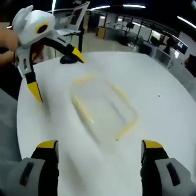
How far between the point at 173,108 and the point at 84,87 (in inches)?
17.75

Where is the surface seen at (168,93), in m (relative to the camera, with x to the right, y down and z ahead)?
(0.428, -0.032, 0.394)

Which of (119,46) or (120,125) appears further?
(119,46)

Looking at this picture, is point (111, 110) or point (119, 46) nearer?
point (111, 110)

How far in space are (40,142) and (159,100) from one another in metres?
0.486

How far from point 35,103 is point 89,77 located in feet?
0.780

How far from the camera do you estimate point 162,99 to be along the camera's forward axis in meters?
0.346

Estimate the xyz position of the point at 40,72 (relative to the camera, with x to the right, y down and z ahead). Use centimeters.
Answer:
(-29.2, -13.4, 35.6)

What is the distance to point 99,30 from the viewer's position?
3668 millimetres

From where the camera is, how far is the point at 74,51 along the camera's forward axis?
19.5 centimetres

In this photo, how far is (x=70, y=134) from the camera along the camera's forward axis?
0.202m

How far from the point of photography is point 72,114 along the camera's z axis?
241 mm

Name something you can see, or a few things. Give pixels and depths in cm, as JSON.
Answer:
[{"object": "dark computer mouse", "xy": [67, 60], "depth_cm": 41.0}, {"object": "container", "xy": [104, 108], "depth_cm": 26.8}]

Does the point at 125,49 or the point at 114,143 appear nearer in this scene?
the point at 114,143

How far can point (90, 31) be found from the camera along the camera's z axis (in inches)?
164.66

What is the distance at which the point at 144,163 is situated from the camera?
0.061 m

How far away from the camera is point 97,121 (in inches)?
9.28

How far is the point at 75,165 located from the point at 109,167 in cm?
8.1
